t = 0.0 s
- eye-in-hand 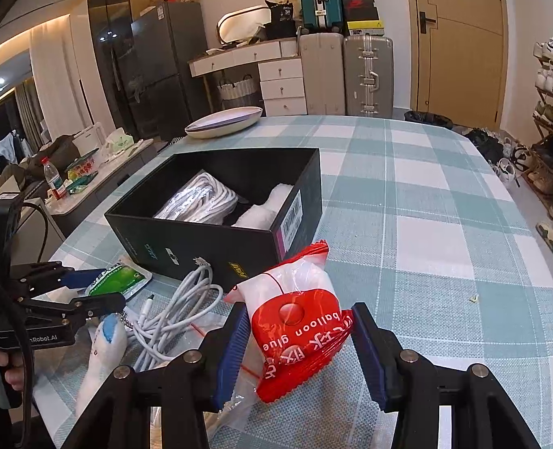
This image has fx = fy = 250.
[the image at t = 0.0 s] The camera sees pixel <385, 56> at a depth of 50.8 inches.
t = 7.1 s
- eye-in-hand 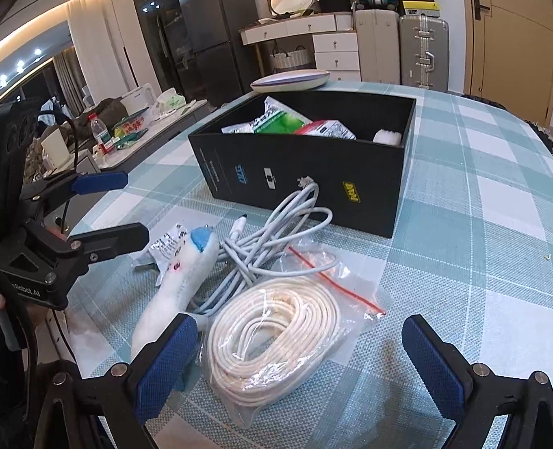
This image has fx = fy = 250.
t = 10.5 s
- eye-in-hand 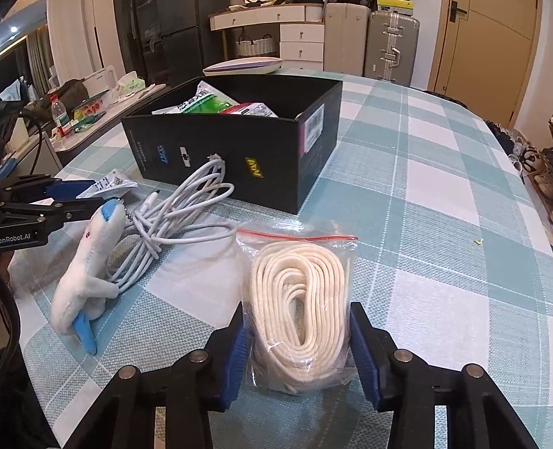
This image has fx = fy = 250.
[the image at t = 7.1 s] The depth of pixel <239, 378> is 4.0 inches.
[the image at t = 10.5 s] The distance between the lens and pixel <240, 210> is 7.5 inches.
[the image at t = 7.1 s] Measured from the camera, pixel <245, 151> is 7.3 inches away.
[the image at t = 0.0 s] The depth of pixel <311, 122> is 20.9 inches.
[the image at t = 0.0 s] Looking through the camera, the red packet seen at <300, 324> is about 4.0 inches away.
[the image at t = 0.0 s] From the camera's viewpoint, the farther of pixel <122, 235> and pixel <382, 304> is pixel <122, 235>.
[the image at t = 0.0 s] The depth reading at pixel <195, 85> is 79.3 inches.
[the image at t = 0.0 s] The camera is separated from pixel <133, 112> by 93.3 inches.
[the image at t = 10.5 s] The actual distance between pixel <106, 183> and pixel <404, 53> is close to 72.2 inches.
